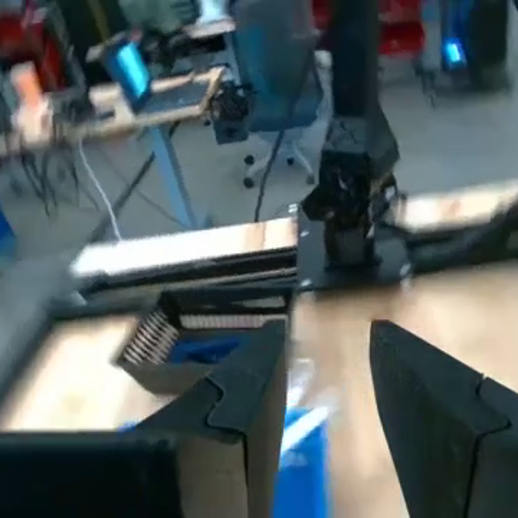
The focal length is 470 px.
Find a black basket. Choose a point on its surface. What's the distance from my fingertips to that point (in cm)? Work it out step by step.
Where the fingertips would meet: pixel (332, 344), depth ~ 11.0 cm
Black basket: pixel (216, 311), depth ~ 49.7 cm
Forward = object depth - fingertip depth = 49.7 - 11.0 = 38.7 cm
Right of the fingertips ~ -8.7 cm
Down from the fingertips ~ 3.2 cm
Total distance = sqrt(forward**2 + right**2 + down**2) = sqrt(38.7**2 + (-8.7)**2 + 3.2**2) = 39.8 cm
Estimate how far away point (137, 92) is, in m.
1.82
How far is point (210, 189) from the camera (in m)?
2.96
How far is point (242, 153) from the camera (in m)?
3.40
